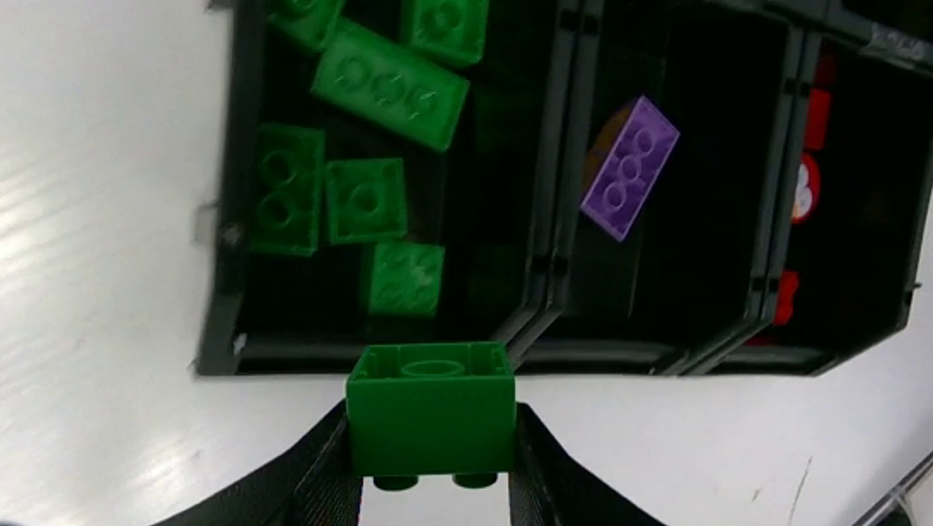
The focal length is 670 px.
From where the picture was taken, the small green plastic brick located at 369,74 is about 10.6 inches away.
Width-wise, the small green plastic brick located at 369,74 comes in at 1.2 inches.
The longest visible dimension of the small green plastic brick located at 369,74 is 2.3 inches.
